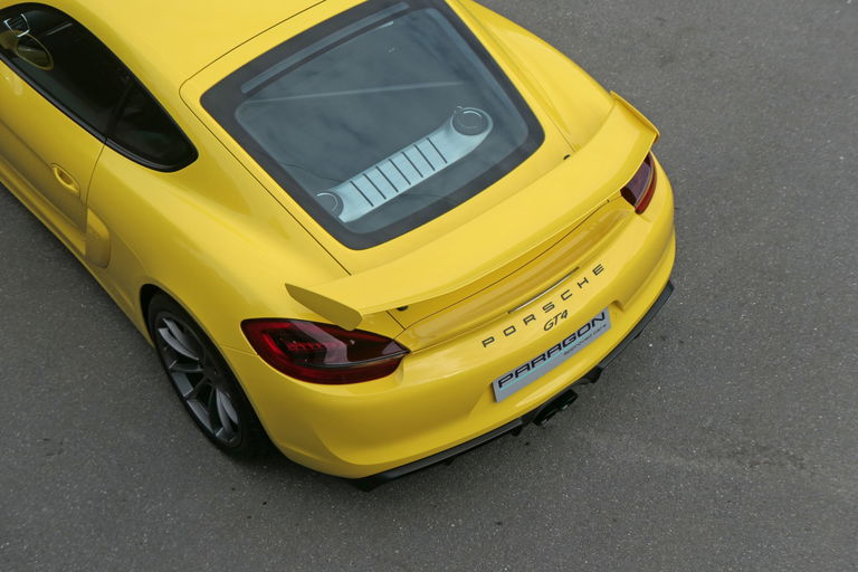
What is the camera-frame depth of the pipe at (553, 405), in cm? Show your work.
Edge pixels: (534, 422), (576, 392)
Actual size parallel to the image plane ≈ 18.4 cm
Size in the image = √((576 − 534)² + (422 − 392)²) = 52 px
Focal length ≈ 1570 px
Distance from the camera = focal length × actual size ÷ size in the image = 1570 × 18.4 ÷ 52 = 555.5 cm
